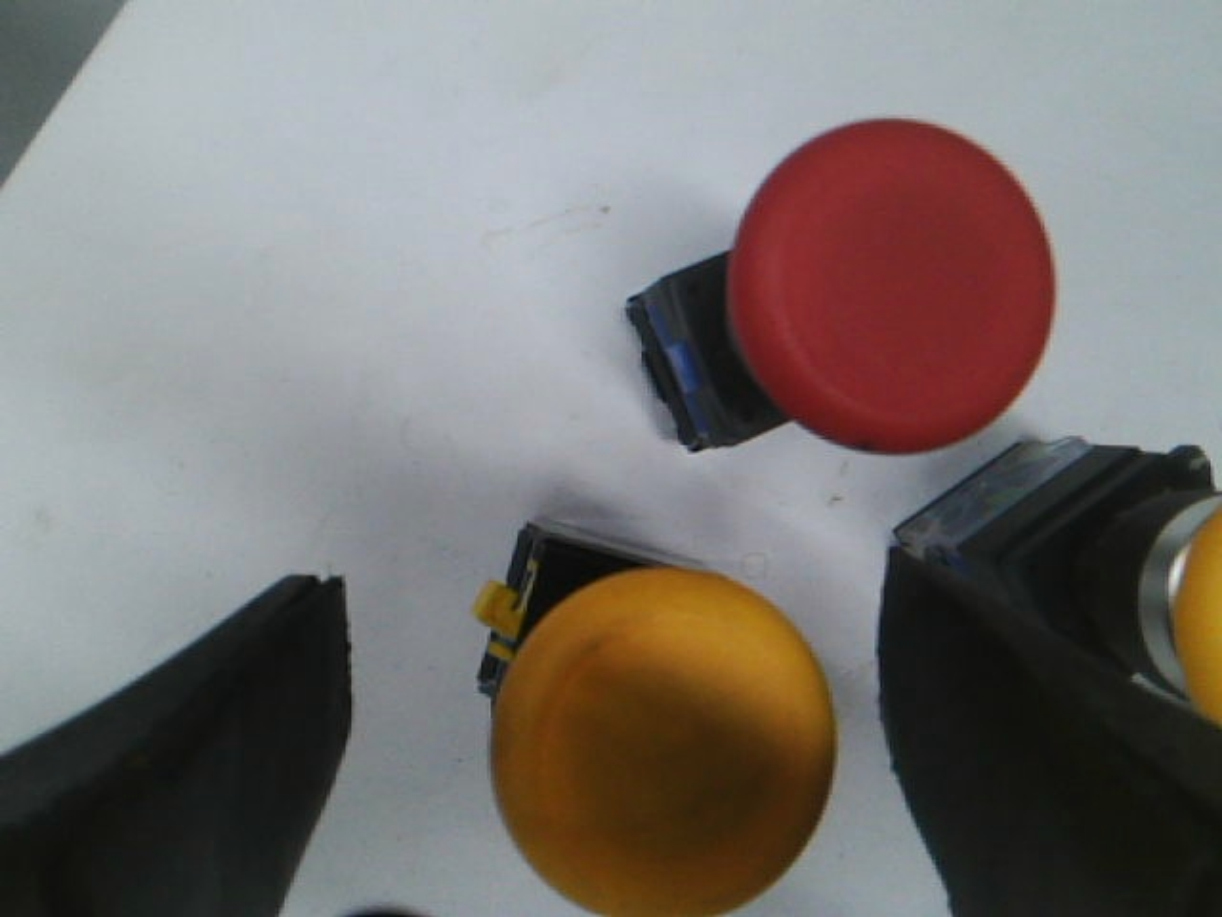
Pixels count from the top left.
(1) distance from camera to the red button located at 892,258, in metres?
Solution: 0.108 metres
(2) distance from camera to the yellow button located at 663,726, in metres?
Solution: 0.102 metres
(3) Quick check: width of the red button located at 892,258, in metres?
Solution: 0.038 metres
